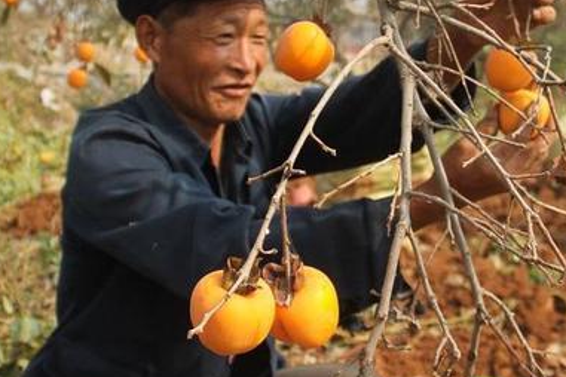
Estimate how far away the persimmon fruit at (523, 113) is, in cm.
148.9
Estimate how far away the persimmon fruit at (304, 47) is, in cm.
127.7
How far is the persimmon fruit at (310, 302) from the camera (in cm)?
93.1
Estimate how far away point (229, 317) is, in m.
0.866
